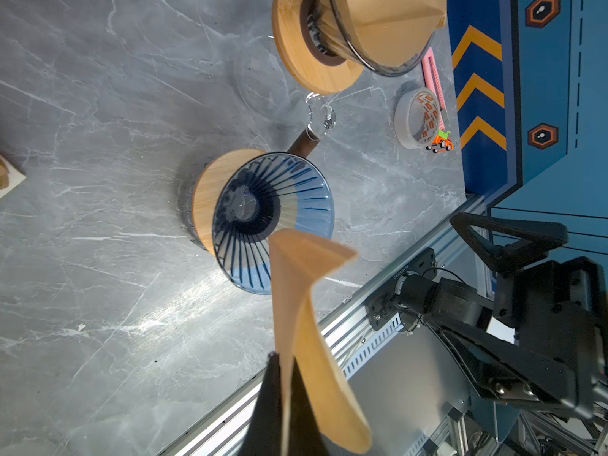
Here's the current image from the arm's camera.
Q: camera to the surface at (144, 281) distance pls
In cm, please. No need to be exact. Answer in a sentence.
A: The estimated depth of the surface at (144, 281) from the camera is 28 centimeters.
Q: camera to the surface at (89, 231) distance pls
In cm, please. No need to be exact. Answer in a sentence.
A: The estimated depth of the surface at (89, 231) from the camera is 25 centimeters.
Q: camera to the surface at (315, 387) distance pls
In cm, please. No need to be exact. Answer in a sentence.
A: The estimated depth of the surface at (315, 387) from the camera is 10 centimeters.
